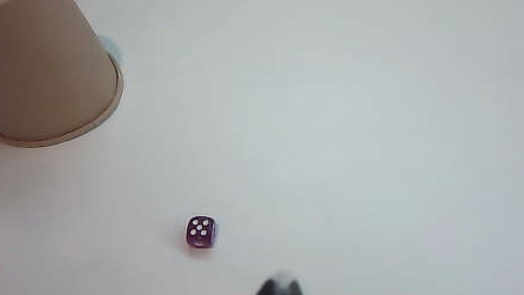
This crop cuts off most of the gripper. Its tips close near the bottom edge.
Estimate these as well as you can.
Along where the gripper points, the separation between its tips and the purple die is 118 millimetres.
To line up with the purple die, the gripper must shift left.
